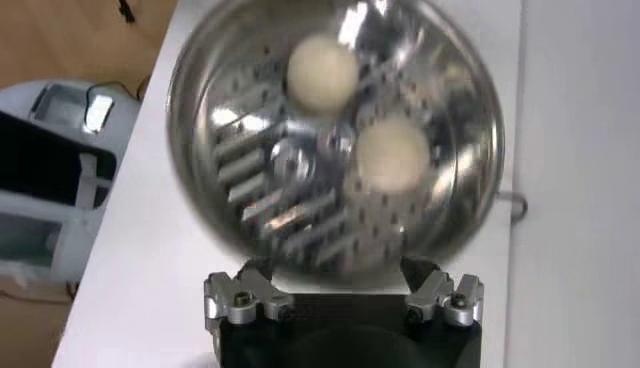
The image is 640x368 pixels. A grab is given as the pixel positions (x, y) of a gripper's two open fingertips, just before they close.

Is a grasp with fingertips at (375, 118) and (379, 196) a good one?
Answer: Yes

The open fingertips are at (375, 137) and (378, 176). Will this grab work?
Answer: No

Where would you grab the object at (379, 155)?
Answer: [[362, 124], [415, 192]]

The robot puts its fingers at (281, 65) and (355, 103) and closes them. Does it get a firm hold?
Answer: Yes

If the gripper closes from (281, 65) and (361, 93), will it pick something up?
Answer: Yes

